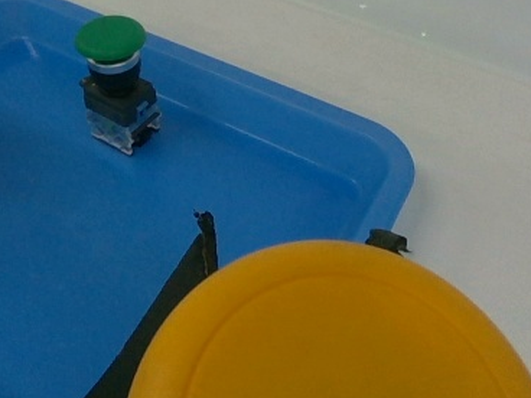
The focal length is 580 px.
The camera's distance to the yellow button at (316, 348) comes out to 66 mm.
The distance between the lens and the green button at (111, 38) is 308 mm.
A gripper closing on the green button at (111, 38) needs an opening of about 37 mm.
